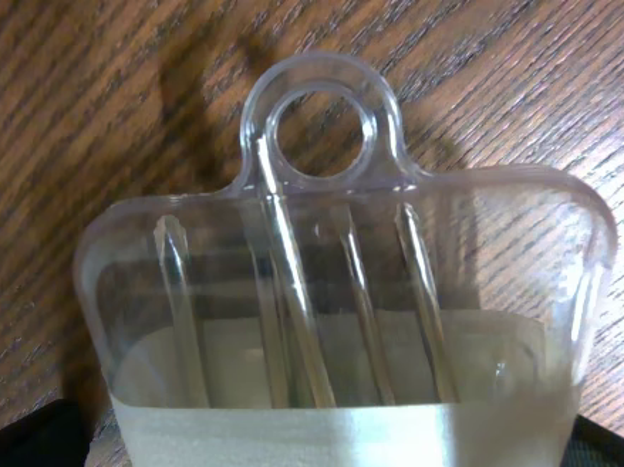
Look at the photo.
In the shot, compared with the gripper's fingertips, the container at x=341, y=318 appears higher.
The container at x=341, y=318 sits 1 inch from the gripper's fingertips.
